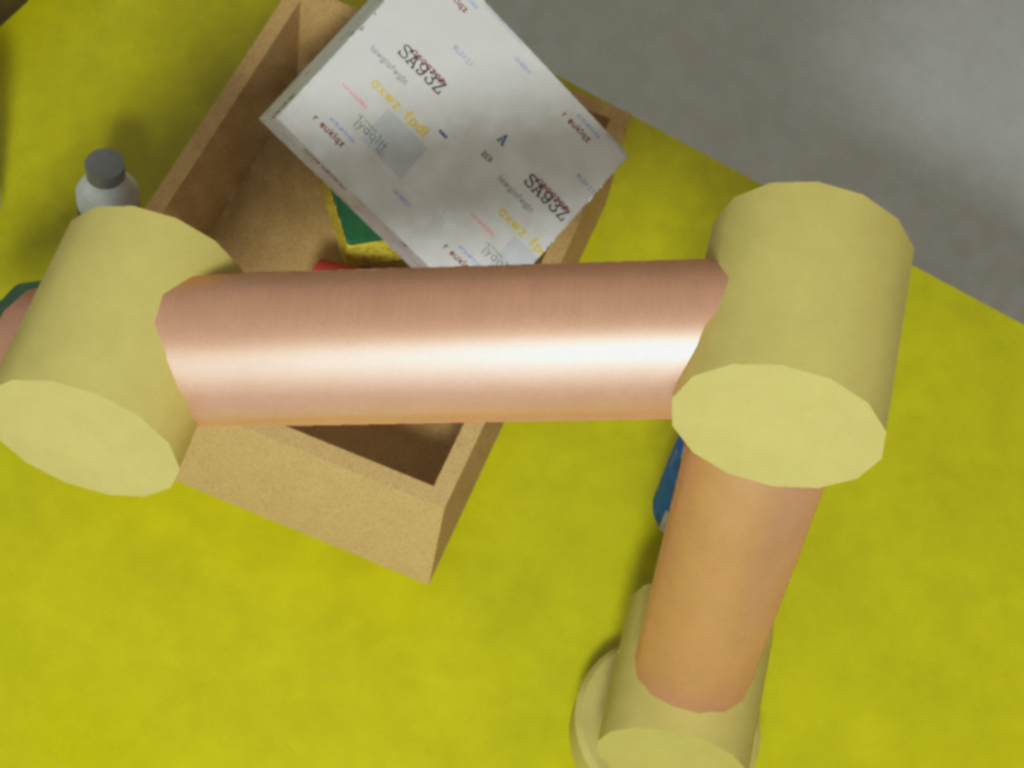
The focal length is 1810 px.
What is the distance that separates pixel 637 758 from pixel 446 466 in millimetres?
239

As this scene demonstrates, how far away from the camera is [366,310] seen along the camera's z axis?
0.877 meters

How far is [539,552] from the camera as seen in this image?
1379 millimetres

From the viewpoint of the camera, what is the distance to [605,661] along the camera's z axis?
4.263 feet

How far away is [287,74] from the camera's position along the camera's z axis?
1533 millimetres

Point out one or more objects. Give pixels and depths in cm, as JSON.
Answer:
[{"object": "box", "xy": [445, 134], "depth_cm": 133.1}]

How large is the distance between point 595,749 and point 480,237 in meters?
0.383

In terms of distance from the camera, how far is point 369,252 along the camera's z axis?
4.858 ft

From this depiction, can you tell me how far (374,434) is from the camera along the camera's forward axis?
4.632 ft

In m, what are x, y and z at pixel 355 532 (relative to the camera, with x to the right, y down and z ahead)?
(-0.115, 0.109, 1.329)

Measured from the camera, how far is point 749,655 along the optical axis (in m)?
1.112

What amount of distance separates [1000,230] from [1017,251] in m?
0.040

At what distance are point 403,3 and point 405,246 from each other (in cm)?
17.6

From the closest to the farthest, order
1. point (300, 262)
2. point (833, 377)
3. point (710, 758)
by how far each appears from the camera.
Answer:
point (833, 377) → point (710, 758) → point (300, 262)

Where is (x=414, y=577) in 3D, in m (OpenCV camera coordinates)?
(-0.073, 0.144, 1.351)

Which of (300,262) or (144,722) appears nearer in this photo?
(144,722)

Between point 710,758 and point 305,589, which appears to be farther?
point 305,589

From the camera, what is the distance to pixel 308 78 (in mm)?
1306
